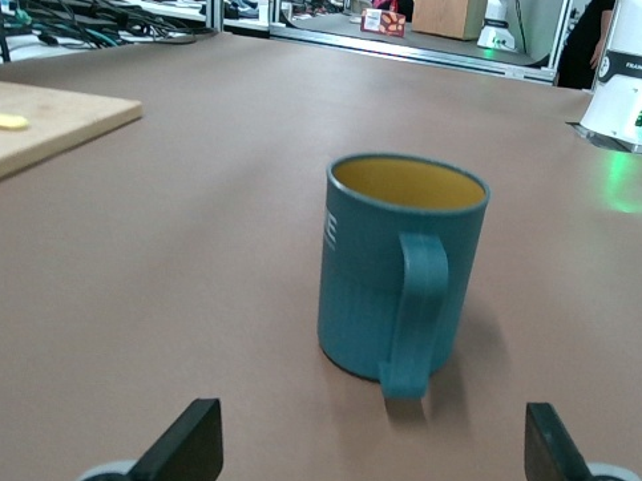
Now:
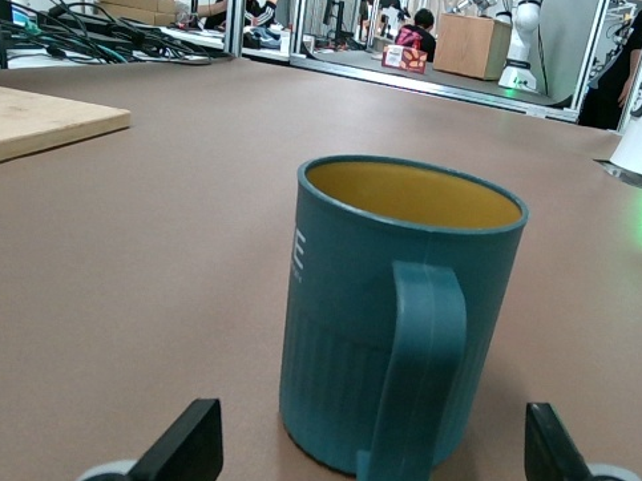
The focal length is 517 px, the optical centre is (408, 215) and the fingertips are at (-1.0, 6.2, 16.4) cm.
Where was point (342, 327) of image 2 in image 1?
[366, 279]
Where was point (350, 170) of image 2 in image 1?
[362, 165]
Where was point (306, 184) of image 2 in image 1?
[333, 180]
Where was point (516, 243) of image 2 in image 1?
[482, 217]
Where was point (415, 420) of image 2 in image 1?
[418, 334]
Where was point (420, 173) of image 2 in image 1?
[412, 164]
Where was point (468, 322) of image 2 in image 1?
[450, 273]
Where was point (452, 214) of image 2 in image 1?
[437, 196]
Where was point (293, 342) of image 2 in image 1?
[329, 292]
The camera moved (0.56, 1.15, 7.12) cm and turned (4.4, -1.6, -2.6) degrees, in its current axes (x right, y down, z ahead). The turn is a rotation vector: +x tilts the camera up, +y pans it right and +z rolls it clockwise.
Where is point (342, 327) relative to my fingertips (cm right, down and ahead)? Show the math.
Same point in image 1: (366, 279)
Lens distortion: small
Corrected for the turn = (366, 279) rotated by (-4.4, 1.6, 2.6) degrees = (376, 318)
Disparity in x = 376 - 342 = 34 px
Pixels from centre = 376 - 408 = -32 px
Depth = (focal length * move right - pixels from centre * move ahead) / disparity = (517 * 0.56 - (-32) * 7.12) / 34 = (289.52 - (-227.84)) / 34 = 517.36 / 34 = 15.2 cm
Right of the camera = (x - centre x) * depth / focal length = (342 - 408) * 15.2 / 517 = -1.9 cm
Down from the camera = (y - centre y) * depth / focal length = (327 - 215) * 15.2 / 517 = 3.3 cm
From the fingertips = (right, down, depth) - fingertips = (-1.9, 3.3, 15.2) - (-1.0, 6.2, 16.4) = (-0.9, -2.9, -1.2) cm
Is that point where the fingertips would close? no
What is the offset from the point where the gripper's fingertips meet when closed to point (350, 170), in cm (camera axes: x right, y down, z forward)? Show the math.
Same point in image 1: (362, 165)
Lens distortion: small
Corrected for the turn = (362, 165) rotated by (-4.4, 1.6, 2.6) degrees = (378, 203)
Disparity in y = 203 - 170 = 33 px
Pixels from centre = 203 - 215 = -12 px
Depth = (focal length * move down - pixels from centre * move ahead) / disparity = (517 * 1.15 - (-12) * 7.12) / 33 = (594.55 - (-85.44)) / 33 = 679.99 / 33 = 20.6 cm
Right of the camera = (x - centre x) * depth / focal length = (350 - 408) * 20.6 / 517 = -2.3 cm
Down from the camera = (y - centre y) * depth / focal length = (170 - 215) * 20.6 / 517 = -1.8 cm
From the fingertips = (right, down, depth) - fingertips = (-2.3, -1.8, 20.6) - (-1.0, 6.2, 16.4) = (-1.3, -8.0, 4.2) cm
Is that point where the fingertips would close? no
